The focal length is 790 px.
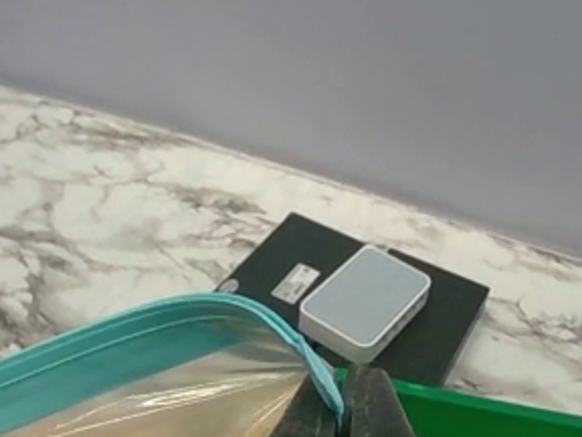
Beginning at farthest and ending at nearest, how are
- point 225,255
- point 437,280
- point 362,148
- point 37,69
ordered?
1. point 37,69
2. point 362,148
3. point 225,255
4. point 437,280

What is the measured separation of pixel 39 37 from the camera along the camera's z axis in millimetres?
896

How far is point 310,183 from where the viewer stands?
83.3cm

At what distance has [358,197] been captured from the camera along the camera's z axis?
0.819 m

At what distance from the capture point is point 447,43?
0.710 m

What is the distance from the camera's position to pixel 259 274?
27.07 inches

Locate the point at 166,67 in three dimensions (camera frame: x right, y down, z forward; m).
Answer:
(-0.125, -0.153, 0.852)

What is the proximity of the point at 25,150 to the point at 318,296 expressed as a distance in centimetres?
38.1

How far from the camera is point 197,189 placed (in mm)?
815

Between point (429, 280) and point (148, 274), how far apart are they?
0.247 metres

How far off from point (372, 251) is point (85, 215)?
0.915ft

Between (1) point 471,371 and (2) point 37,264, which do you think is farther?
(2) point 37,264

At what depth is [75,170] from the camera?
2.713ft

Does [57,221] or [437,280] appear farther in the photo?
[57,221]

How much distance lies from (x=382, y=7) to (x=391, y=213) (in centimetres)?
20.3

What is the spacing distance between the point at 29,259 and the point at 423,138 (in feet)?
1.244

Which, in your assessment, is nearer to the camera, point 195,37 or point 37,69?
point 195,37

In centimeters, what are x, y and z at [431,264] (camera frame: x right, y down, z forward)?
(12.7, 4.1, 70.6)

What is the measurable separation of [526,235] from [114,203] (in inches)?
16.09

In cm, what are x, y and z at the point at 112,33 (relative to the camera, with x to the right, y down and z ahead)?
(-18.0, -18.7, 85.6)

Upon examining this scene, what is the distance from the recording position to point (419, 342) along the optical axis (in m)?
0.633

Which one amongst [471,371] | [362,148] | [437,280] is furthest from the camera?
[362,148]

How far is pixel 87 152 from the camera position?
2.797 feet
